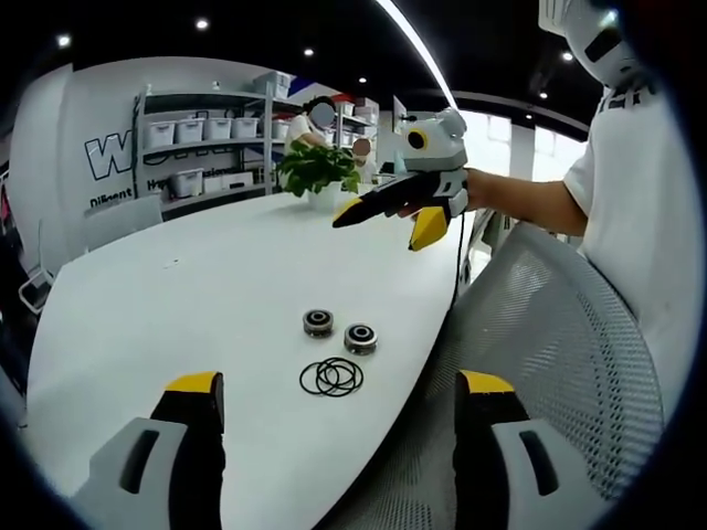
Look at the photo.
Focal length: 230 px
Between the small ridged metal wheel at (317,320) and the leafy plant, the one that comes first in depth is the small ridged metal wheel.
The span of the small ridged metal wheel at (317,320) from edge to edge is 39 millimetres.
